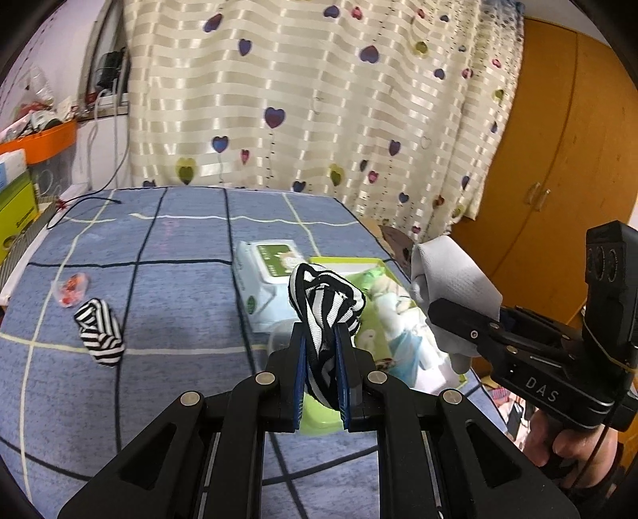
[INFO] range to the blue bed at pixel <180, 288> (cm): 31.2
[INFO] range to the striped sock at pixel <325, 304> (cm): 11.9
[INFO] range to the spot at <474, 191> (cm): 87.9
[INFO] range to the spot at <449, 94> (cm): 63.0
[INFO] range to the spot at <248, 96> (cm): 51.5
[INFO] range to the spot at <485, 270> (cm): 89.5
